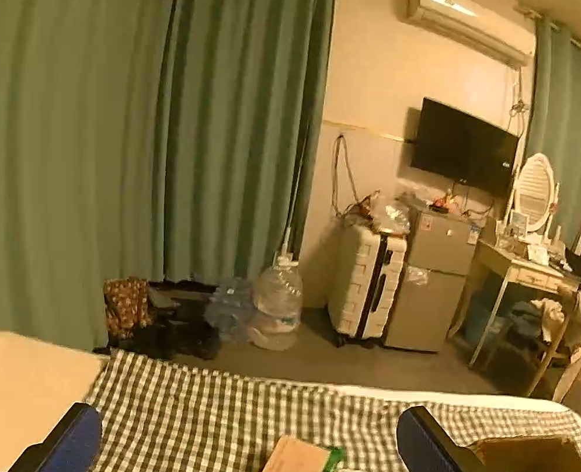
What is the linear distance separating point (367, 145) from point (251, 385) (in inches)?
66.88

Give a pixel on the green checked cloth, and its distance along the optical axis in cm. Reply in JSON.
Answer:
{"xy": [174, 430], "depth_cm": 44.6}

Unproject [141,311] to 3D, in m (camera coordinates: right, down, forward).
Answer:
(-0.734, 0.359, 1.642)

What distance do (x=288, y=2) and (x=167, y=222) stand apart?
150.4 cm

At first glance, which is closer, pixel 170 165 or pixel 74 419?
pixel 74 419

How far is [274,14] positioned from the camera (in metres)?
1.802

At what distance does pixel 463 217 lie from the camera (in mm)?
1844

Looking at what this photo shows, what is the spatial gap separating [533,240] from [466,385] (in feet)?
3.410

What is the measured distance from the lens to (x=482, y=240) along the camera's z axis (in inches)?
78.49

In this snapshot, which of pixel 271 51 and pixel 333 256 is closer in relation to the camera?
pixel 271 51

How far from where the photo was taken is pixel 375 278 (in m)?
1.746

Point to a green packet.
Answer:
(336, 458)

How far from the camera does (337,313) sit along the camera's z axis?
1.867m

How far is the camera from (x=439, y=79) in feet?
6.132

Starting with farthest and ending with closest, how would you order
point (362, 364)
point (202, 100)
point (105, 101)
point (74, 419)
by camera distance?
1. point (202, 100)
2. point (362, 364)
3. point (105, 101)
4. point (74, 419)

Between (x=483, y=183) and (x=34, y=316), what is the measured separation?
7.573 feet

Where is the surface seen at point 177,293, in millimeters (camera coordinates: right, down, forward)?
(-686, 340, 2091)

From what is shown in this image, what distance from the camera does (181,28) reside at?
1756 mm

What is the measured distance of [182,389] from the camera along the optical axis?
0.515 m
